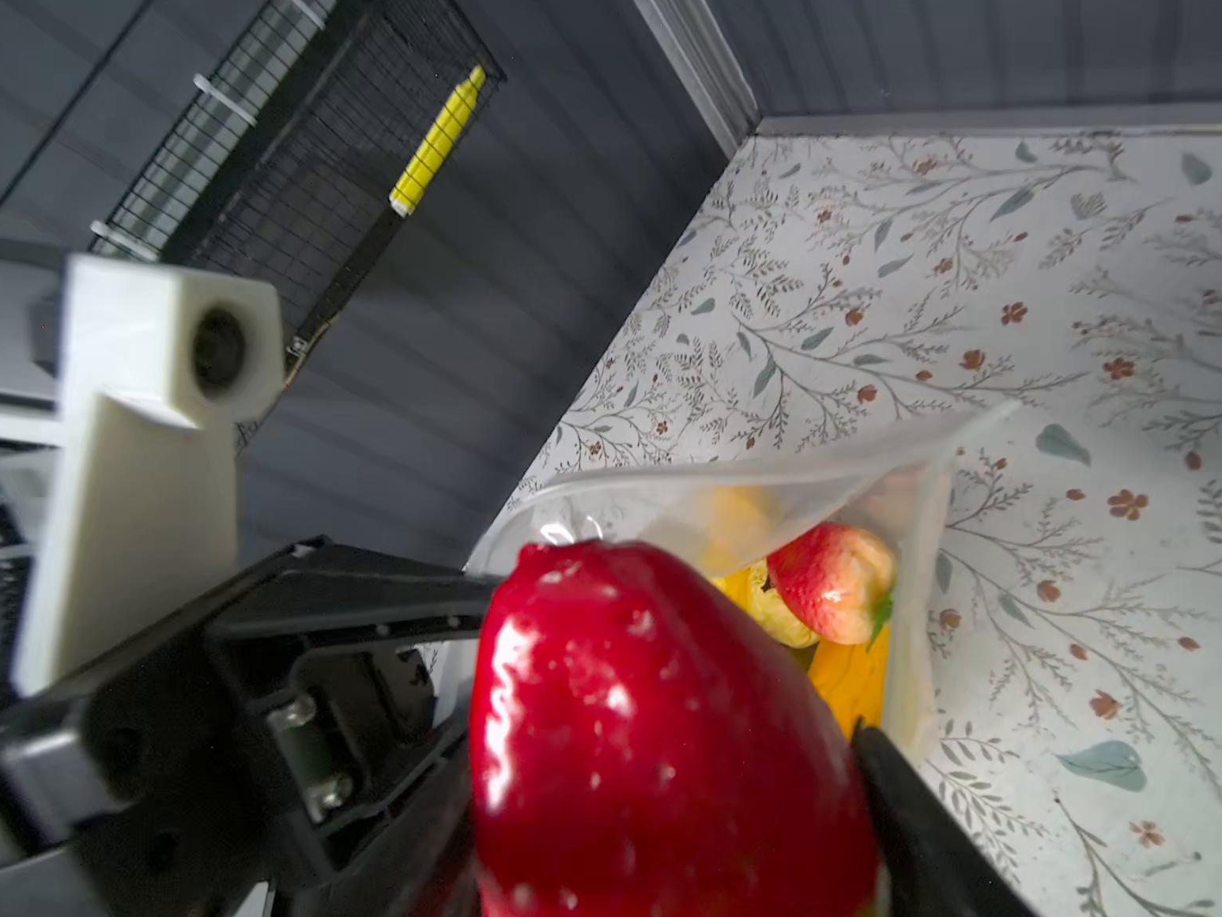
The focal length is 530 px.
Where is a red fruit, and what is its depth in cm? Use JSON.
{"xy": [672, 813], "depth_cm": 6.1}
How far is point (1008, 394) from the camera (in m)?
0.351
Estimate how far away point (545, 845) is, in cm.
6.3
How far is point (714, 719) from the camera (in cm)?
6.5
